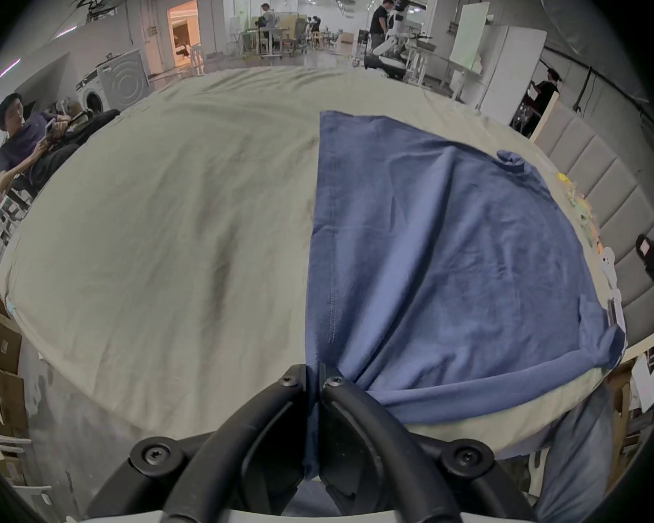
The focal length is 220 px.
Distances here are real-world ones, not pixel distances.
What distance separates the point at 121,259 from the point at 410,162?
1.282ft

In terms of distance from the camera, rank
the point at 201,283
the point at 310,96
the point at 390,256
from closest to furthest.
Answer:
the point at 201,283, the point at 390,256, the point at 310,96

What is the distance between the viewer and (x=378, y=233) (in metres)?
0.21

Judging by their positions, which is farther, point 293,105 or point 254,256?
point 293,105

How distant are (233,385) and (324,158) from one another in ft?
0.88

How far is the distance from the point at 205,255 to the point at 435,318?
0.687 ft

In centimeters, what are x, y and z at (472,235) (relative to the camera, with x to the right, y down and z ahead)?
(18.1, -3.4, 23.3)

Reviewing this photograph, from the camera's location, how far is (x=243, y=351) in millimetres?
140

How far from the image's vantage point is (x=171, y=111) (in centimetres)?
36.5

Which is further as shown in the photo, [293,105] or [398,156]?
[293,105]

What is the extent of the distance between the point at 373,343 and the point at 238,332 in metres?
0.10

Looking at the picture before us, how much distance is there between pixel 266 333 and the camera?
150mm

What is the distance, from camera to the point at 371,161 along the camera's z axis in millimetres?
273

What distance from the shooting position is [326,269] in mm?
177

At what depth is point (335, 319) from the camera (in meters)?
0.15

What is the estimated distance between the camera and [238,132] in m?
0.29

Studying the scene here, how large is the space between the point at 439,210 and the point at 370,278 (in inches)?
5.34

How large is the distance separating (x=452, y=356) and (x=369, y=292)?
9.0cm

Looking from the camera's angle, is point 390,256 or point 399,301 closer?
point 399,301

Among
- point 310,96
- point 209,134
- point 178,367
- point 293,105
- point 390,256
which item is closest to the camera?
point 178,367

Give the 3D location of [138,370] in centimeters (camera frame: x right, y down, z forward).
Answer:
(-15.0, 8.7, 11.5)

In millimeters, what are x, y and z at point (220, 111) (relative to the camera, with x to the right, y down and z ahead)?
(-211, -311, 342)

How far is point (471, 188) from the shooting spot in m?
0.29
